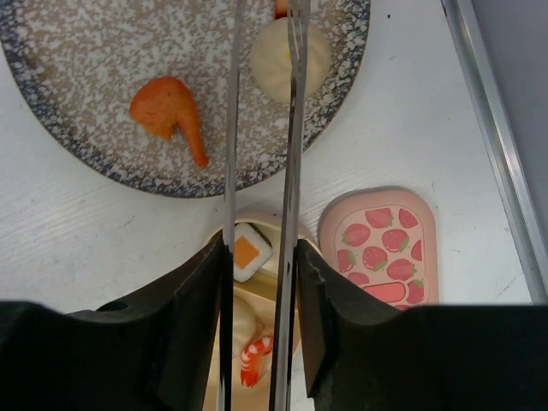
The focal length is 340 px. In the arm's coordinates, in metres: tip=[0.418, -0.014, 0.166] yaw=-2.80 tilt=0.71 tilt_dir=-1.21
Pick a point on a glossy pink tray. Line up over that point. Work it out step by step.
Glossy pink tray: at (378, 235)
Spot straight below the gripper: (269, 198)
Gap right in the picture ≈ 0.095 m
Gap up in the picture ≈ -0.031 m
Picture right, in the arm's axes = (cos(yaw), sin(yaw)) = (cos(-2.80), sin(-2.80)) = (-0.942, -0.335)
Picture up, in the arm's axes = (-sin(yaw), cos(yaw)) = (0.335, -0.942)
Move = gap right * picture right + gap up * picture up = 0.095 * (-0.942, -0.335) + (-0.031) * (0.335, -0.942) = (-0.100, -0.003) m
Target = tip + move = (0.418, -0.014) + (-0.100, -0.003) = (0.318, -0.017) m
Distance to move = sqrt((-0.100)^2 + (-0.003)^2) = 0.100 m
Lined up before moving (within 0.02 m)? 0.100 >= 0.02, so no
